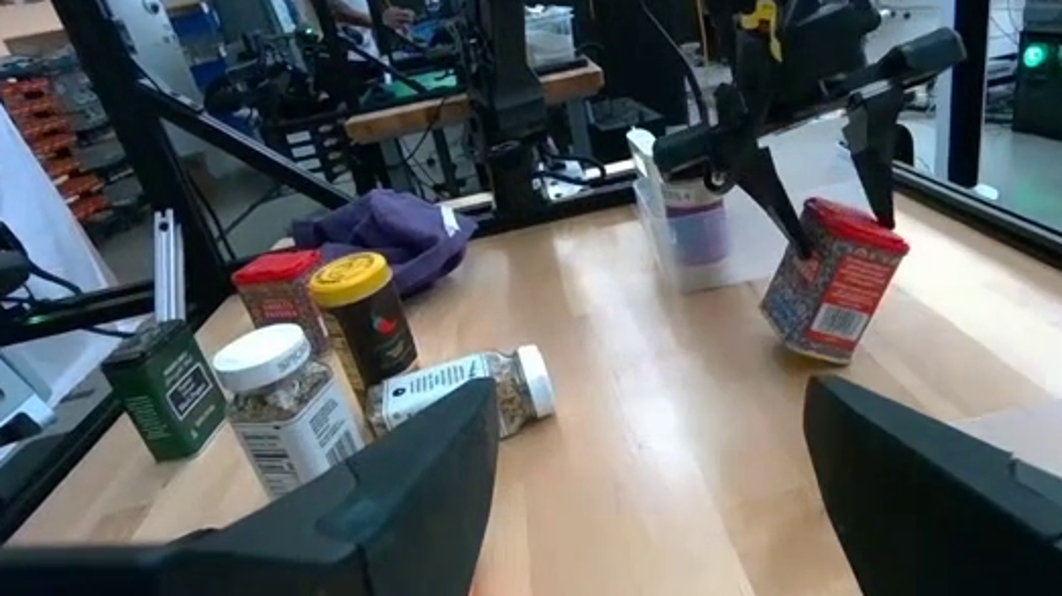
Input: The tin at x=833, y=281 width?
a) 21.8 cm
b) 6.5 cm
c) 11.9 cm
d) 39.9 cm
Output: b
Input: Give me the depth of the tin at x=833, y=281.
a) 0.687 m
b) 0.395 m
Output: b
